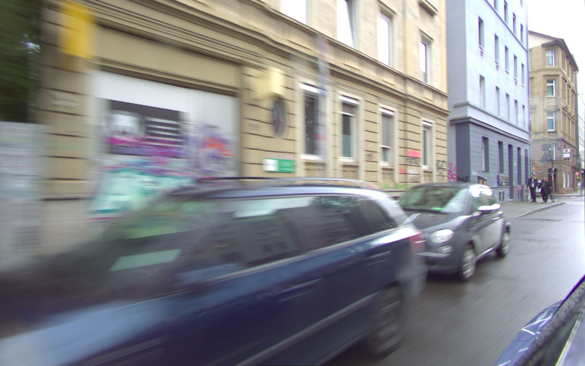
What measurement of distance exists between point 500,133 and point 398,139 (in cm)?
1201

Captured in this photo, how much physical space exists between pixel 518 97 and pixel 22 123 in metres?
28.0

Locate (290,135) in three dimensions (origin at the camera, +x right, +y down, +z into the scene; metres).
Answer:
(0.06, -1.05, 7.54)

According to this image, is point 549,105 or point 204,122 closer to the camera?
point 204,122

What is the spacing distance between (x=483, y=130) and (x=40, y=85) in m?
19.0

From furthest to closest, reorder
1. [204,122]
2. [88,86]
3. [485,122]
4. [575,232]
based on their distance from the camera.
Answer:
[485,122], [575,232], [204,122], [88,86]

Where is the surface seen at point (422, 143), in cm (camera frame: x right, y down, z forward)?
(540, -139, 1218)

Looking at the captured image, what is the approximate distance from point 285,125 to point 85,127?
14.1ft

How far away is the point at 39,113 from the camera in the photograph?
4752 millimetres

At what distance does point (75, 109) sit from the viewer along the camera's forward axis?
4625 mm

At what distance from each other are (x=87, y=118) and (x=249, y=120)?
118 inches

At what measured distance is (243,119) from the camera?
21.9 ft

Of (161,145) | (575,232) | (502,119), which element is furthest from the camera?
(502,119)

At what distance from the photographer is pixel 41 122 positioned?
15.4 feet

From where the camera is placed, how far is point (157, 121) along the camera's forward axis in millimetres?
5631

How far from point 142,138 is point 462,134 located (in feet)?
52.2

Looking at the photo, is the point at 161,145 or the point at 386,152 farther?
the point at 386,152

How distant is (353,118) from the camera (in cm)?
972

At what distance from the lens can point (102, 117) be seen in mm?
5104

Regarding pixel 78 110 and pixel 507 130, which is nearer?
pixel 78 110

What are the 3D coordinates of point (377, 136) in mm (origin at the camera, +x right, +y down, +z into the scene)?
(2984, -1382, 10127)

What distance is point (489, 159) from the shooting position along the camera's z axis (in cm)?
1766

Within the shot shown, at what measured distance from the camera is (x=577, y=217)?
1309cm
